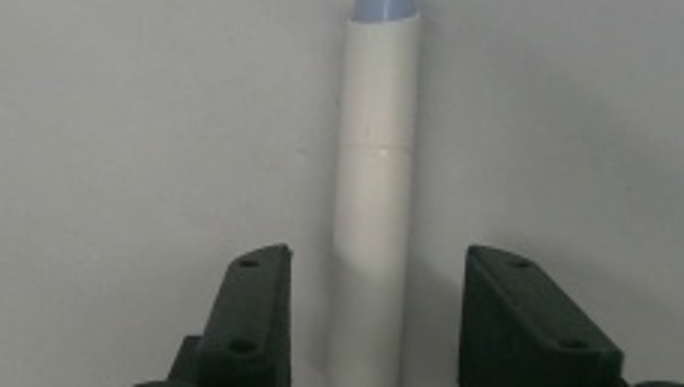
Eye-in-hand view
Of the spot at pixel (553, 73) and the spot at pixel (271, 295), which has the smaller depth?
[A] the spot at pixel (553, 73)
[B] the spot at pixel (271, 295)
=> B
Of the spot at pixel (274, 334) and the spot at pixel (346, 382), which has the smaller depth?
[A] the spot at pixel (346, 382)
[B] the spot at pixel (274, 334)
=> B
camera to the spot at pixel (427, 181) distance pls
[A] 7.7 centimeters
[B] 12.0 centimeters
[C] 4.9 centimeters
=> B
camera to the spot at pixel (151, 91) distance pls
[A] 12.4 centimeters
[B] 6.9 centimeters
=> A
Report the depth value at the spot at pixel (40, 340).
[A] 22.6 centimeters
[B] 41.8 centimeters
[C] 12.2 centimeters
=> C
